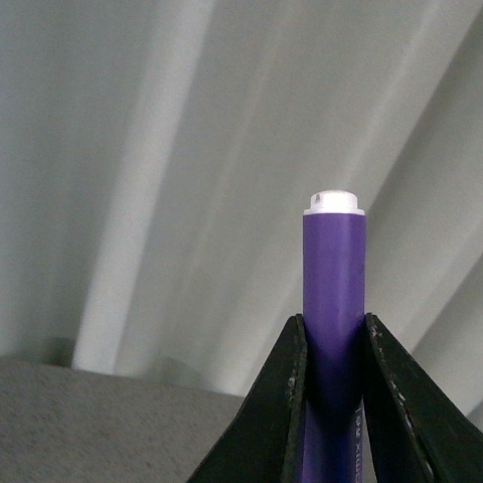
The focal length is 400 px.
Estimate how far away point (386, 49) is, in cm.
32.9
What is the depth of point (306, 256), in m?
0.094
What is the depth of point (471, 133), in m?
0.381
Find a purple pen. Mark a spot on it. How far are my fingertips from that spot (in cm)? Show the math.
Where the fingertips would meet: pixel (327, 331), depth ≈ 10.2 cm
Purple pen: pixel (334, 220), depth ≈ 9.0 cm
Ahead = object depth - fingertip depth = 9.0 - 10.2 = -1.2 cm
Right of the fingertips ≈ 0.0 cm
Down from the fingertips ≈ -2.7 cm
Straight-line distance = sqrt(ahead^2 + right^2 + down^2) = sqrt((-1.2)^2 + 0.0^2 + (-2.7)^2) = 3.0 cm
